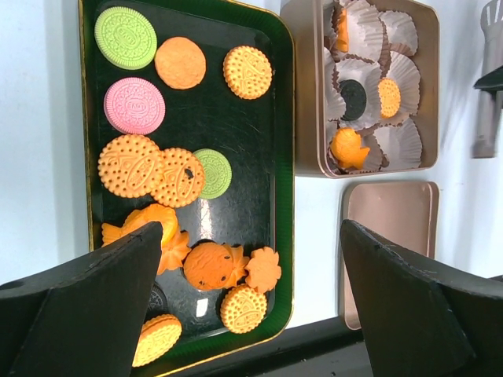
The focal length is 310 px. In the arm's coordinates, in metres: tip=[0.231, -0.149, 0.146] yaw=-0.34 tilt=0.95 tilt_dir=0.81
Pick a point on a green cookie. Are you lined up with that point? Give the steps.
Green cookie: pixel (124, 34)
Spot straight below the gripper: (180, 207)
Gap right in the image ≈ -0.040 m
Gap up in the image ≈ 0.132 m
Image right, in the arm's axes = (cos(yaw), sin(yaw)) = (cos(-0.34), sin(-0.34)) = (0.943, -0.333)
Image up, in the arm's axes = (-sin(yaw), cos(yaw)) = (0.333, 0.943)
Move = gap right × image right + gap up × image up = -0.040 × (0.943, -0.333) + 0.132 × (0.333, 0.943) = (0.006, 0.138) m
Target = tip + move = (0.231, -0.149) + (0.006, 0.138) = (0.237, -0.011) m
Length of the move = √(0.006² + 0.138²) = 0.138 m
Lined up (within 0.02 m)? 0.138 ≥ 0.02, so no
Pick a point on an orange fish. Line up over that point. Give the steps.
Orange fish: pixel (346, 148)
Spot straight below the gripper: (180, 207)
Gap right in the image ≈ 0.185 m
Gap up in the image ≈ 0.055 m
Image right, in the arm's axes = (cos(yaw), sin(yaw)) = (cos(-0.34), sin(-0.34)) = (0.943, -0.333)
Image up, in the arm's axes = (-sin(yaw), cos(yaw)) = (0.333, 0.943)
Move = gap right × image right + gap up × image up = 0.185 × (0.943, -0.333) + 0.055 × (0.333, 0.943) = (0.193, -0.010) m
Target = tip + move = (0.231, -0.149) + (0.193, -0.010) = (0.424, -0.159) m
Length of the move = √(0.193² + (-0.010)²) = 0.193 m
Already lined up (within 0.02 m)? 0.193 ≥ 0.02, so no
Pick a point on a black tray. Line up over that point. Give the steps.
Black tray: pixel (252, 131)
Spot straight below the gripper: (180, 207)
Gap right in the image ≈ 0.077 m
Gap up in the image ≈ 0.069 m
Image right, in the arm's axes = (cos(yaw), sin(yaw)) = (cos(-0.34), sin(-0.34)) = (0.943, -0.333)
Image up, in the arm's axes = (-sin(yaw), cos(yaw)) = (0.333, 0.943)
Move = gap right × image right + gap up × image up = 0.077 × (0.943, -0.333) + 0.069 × (0.333, 0.943) = (0.096, 0.039) m
Target = tip + move = (0.231, -0.149) + (0.096, 0.039) = (0.327, -0.110) m
Length of the move = √(0.096² + 0.039²) = 0.104 m
Already lined up (within 0.02 m)? 0.104 ≥ 0.02, so no
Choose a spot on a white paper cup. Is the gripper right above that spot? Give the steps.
White paper cup: pixel (401, 144)
Spot straight below the gripper: (180, 207)
Gap right in the image ≈ 0.288 m
Gap up in the image ≈ 0.066 m
Image right, in the arm's axes = (cos(yaw), sin(yaw)) = (cos(-0.34), sin(-0.34)) = (0.943, -0.333)
Image up, in the arm's axes = (-sin(yaw), cos(yaw)) = (0.333, 0.943)
Move = gap right × image right + gap up × image up = 0.288 × (0.943, -0.333) + 0.066 × (0.333, 0.943) = (0.294, -0.034) m
Target = tip + move = (0.231, -0.149) + (0.294, -0.034) = (0.525, -0.183) m
Length of the move = √(0.294² + (-0.034)²) = 0.296 m
Lined up (within 0.02 m)? 0.296 ≥ 0.02, so no
